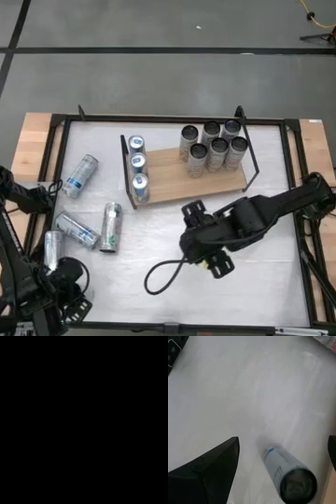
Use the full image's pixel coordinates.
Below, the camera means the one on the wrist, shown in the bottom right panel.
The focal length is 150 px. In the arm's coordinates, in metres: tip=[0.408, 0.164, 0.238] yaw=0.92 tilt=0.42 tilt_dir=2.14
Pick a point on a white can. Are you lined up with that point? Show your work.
White can: at (288, 476)
Going straight down, the gripper lands at: (257, 431)
Gap right in the picture ≈ 0.030 m
Gap up in the picture ≈ -0.055 m
Picture right, in the arm's axes = (cos(yaw), sin(yaw)) = (cos(0.92), sin(0.92)) = (0.606, 0.796)
Picture up, in the arm's axes = (-sin(yaw), cos(yaw)) = (-0.796, 0.606)
Move = gap right × picture right + gap up × picture up = 0.030 × (0.606, 0.796) + (-0.055) × (-0.796, 0.606) = (0.062, -0.009) m
Goal = tip + move = (0.408, 0.164) + (0.062, -0.009) = (0.470, 0.155) m
Distance to move = √(0.062² + (-0.009)²) = 0.063 m
Lined up (within 0.02 m)? 0.063 ≥ 0.02, so no
